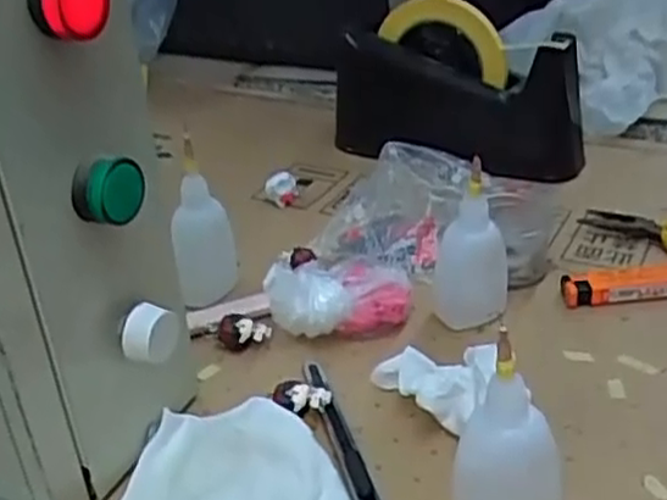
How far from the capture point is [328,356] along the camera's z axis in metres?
0.48

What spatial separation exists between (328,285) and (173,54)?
26.46 inches

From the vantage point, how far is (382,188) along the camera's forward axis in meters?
0.62

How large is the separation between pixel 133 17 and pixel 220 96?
0.418 ft

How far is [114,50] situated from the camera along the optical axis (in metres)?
0.34

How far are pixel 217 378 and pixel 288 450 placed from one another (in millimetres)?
88

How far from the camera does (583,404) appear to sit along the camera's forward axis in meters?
0.42

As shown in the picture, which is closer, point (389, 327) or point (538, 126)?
point (389, 327)

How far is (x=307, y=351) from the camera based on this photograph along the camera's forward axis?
0.48 metres

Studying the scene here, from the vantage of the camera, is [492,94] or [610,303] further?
[492,94]

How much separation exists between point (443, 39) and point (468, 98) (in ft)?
0.18

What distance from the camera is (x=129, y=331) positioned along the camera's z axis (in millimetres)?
376

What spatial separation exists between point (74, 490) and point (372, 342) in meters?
0.18

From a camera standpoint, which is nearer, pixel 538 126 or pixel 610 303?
pixel 610 303

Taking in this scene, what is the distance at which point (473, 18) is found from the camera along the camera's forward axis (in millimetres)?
669

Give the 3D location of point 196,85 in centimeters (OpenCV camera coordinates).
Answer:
(-14.8, -17.8, 92.8)

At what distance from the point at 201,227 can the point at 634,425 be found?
0.27 m

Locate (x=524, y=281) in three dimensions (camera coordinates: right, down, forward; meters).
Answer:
(0.119, 0.019, 0.524)

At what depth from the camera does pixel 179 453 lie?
1.326 feet

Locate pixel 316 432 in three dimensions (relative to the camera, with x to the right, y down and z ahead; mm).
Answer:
(-8, 90, 418)

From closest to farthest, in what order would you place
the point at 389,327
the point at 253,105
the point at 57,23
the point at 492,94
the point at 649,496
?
the point at 57,23 → the point at 649,496 → the point at 389,327 → the point at 492,94 → the point at 253,105

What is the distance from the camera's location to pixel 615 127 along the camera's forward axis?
2.360 ft

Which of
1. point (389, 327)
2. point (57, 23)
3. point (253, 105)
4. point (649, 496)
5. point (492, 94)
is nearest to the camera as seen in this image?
point (57, 23)
